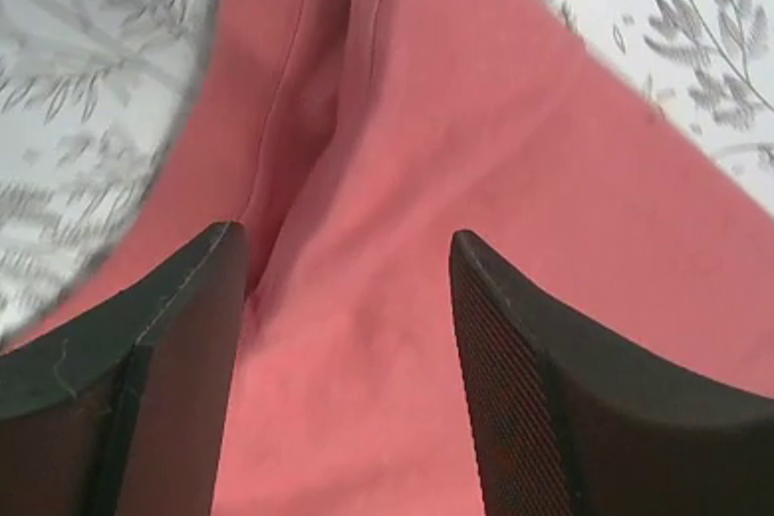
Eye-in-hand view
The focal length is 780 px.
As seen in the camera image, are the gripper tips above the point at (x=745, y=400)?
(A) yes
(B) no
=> A
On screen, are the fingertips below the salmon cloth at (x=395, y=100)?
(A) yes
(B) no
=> A
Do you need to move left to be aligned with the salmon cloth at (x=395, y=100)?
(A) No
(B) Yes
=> A
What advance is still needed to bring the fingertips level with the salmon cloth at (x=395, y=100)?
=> 2 inches.
